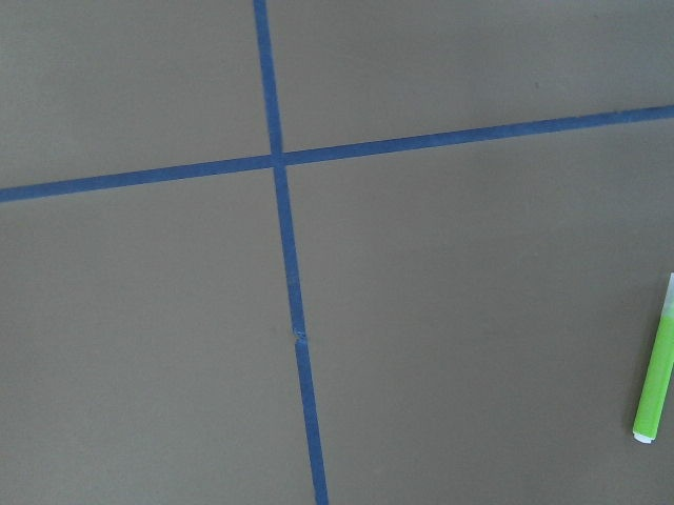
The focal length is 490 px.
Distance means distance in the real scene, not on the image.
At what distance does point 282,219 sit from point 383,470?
0.692ft

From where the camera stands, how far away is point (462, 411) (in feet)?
1.258

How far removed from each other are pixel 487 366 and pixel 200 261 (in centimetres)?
23.6

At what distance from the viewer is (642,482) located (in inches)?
15.36

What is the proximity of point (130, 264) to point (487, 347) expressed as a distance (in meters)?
0.282

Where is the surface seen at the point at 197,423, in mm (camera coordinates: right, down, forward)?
(-107, 129, 375)

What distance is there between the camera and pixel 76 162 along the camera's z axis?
0.368 metres

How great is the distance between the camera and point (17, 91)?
0.366 meters

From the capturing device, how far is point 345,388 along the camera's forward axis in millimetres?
379

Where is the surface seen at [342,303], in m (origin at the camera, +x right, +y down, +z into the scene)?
(0.004, 0.037, 0.378)

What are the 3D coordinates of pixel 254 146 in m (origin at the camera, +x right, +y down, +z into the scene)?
(-0.063, -0.083, 0.374)

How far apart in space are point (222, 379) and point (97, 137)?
206mm

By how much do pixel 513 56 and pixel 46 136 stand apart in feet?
1.187

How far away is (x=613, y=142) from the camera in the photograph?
1.265 ft

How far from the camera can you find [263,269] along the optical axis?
37.5cm

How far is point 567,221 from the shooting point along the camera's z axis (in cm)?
38.5

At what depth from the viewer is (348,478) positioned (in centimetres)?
38.1

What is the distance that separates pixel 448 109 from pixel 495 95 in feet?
0.128
